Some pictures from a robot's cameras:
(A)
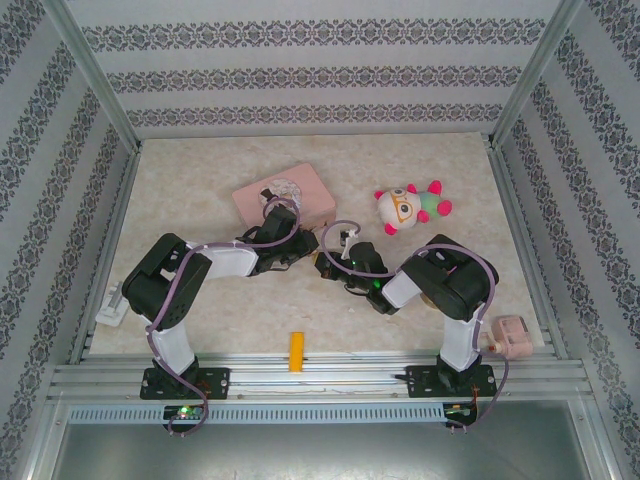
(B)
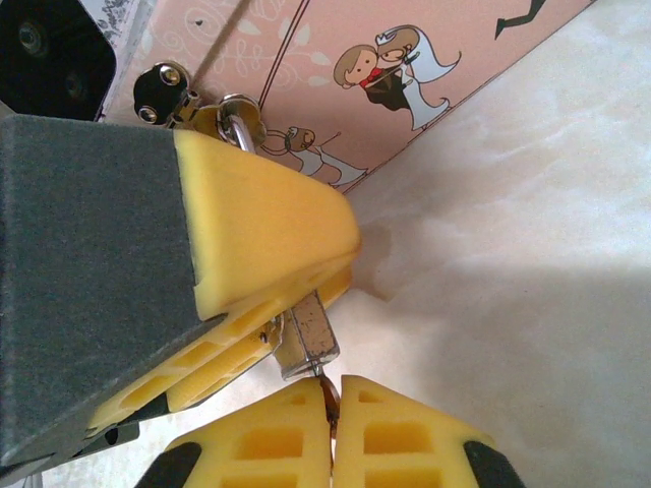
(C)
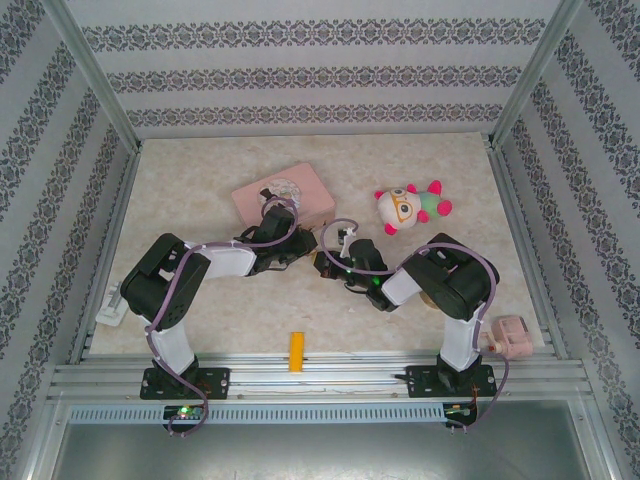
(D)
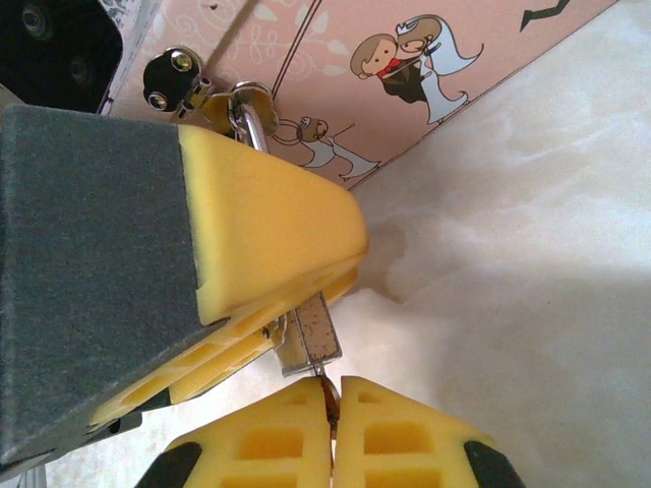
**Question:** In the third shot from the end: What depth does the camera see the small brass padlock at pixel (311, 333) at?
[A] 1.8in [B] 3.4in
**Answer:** B

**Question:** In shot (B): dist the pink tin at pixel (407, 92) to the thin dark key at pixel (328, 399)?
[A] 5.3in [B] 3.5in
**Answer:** B

